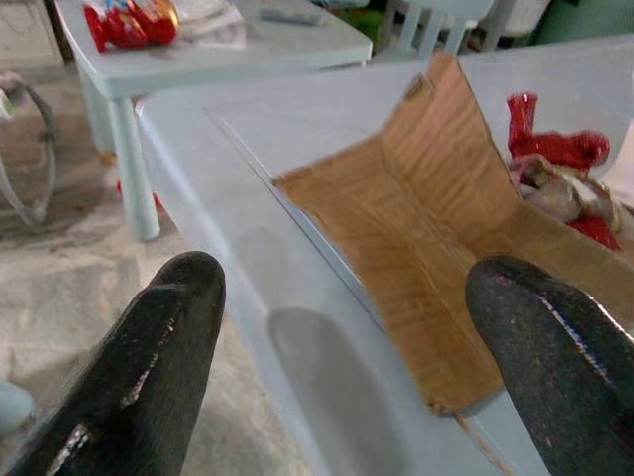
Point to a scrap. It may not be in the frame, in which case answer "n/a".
(417,259)
